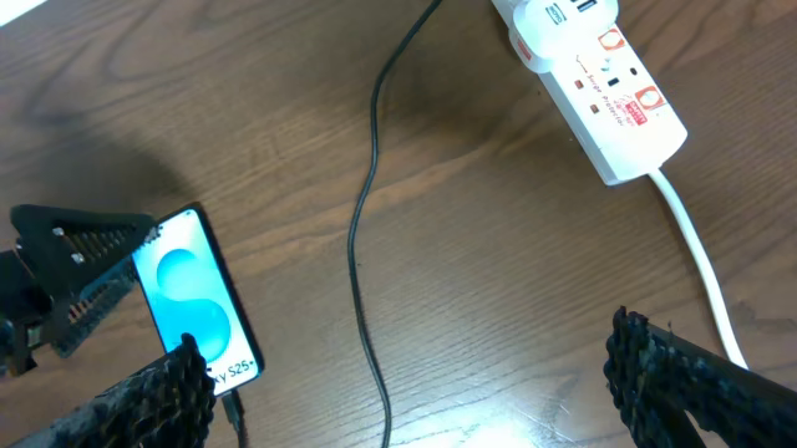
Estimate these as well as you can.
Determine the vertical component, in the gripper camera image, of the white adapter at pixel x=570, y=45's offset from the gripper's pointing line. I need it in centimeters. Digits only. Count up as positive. 6.7
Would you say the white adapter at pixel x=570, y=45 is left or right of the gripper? right
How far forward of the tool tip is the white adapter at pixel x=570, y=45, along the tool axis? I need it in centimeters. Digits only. 23.7
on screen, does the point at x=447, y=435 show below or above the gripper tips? below
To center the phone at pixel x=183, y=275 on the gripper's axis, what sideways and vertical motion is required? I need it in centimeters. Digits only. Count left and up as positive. 18.4, -11.5
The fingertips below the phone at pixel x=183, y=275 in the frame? yes
